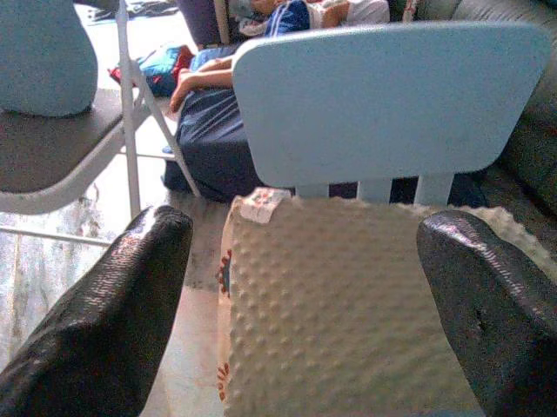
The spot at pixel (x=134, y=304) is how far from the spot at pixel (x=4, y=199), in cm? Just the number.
62.7

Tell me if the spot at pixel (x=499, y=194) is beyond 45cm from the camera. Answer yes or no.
yes

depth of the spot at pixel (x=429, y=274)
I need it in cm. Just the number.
9.7

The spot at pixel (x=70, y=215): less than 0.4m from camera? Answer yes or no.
no

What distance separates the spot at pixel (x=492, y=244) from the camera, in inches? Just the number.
3.0

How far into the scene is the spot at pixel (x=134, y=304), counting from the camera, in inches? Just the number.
2.6

